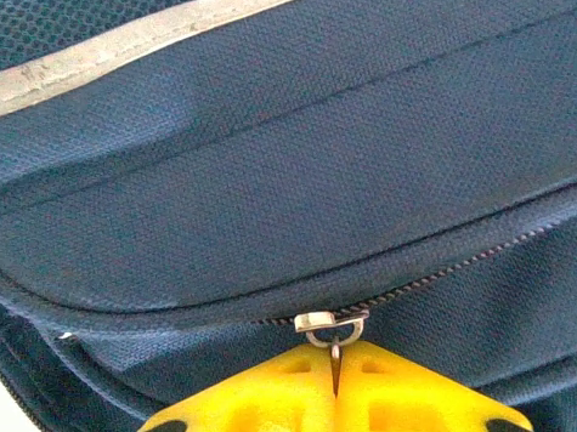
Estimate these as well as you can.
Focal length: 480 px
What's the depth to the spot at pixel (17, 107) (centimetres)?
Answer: 9.1 centimetres, roughly.
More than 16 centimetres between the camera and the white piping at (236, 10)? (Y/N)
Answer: N
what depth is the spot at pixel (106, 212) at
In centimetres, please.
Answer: That's 9.3 centimetres.
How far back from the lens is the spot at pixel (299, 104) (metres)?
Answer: Roughly 0.089 metres from the viewpoint.
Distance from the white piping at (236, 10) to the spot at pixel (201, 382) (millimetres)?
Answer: I'd say 75 millimetres.
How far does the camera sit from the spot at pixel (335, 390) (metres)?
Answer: 0.073 metres.
